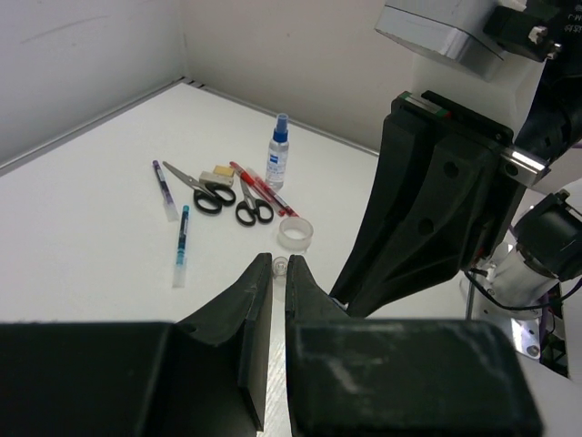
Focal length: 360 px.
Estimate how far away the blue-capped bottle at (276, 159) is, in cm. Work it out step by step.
Actual span ≈ 12.6 cm
Opposite edges: (273, 189), (282, 114)
Span in the image = √((282 − 273)² + (189 − 114)²) = 76 px
Distance from the camera = focal length × actual span / span in the image = 360 × 12.6 / 76 = 59.7 cm
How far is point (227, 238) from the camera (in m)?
0.511
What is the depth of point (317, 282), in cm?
48.1
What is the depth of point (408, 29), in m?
0.131
